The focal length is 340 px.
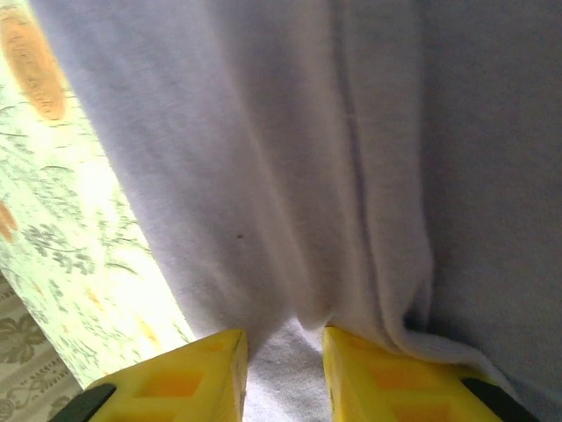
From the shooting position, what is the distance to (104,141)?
4.36 inches

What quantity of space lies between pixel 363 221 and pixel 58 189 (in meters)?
0.155

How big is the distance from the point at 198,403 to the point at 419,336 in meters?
0.045

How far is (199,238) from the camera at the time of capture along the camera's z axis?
0.339 ft

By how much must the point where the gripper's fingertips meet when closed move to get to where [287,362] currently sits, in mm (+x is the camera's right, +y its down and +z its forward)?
(0, 12, 15)

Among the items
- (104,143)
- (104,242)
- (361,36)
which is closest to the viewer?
(361,36)

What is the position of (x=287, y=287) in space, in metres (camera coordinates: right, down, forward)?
(0.001, 0.021, 0.095)

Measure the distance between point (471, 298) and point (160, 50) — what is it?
3.45 inches

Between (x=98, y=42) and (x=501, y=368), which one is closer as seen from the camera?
(x=501, y=368)

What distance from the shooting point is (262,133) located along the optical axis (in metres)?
0.075

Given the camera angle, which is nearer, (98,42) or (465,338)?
(465,338)

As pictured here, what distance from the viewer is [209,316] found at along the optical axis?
0.116 m

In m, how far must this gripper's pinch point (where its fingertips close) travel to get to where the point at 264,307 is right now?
0.013

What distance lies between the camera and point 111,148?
0.109 meters

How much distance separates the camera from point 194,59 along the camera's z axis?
7.8 centimetres

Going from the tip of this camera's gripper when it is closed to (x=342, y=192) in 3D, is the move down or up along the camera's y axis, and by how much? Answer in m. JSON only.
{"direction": "up", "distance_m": 0.039}

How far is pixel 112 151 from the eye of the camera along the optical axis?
0.110 metres

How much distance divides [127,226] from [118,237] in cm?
1.5

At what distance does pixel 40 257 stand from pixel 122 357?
9.3 cm

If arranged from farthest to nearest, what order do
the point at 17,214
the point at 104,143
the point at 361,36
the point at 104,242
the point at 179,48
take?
the point at 17,214, the point at 104,242, the point at 104,143, the point at 179,48, the point at 361,36

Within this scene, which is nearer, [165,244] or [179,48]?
[179,48]

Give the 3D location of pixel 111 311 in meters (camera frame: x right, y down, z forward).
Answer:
(-0.103, 0.060, 0.203)

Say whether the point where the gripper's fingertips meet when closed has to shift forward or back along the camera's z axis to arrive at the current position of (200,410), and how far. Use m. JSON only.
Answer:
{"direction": "back", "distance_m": 0.038}

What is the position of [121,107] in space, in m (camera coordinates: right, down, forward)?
(-0.047, -0.030, 0.098)

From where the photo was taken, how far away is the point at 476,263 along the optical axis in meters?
0.062

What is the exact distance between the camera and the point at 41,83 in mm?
123
